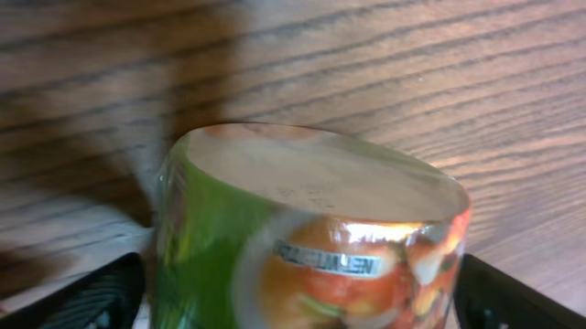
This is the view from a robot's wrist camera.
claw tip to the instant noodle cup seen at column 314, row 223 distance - 4.2 centimetres
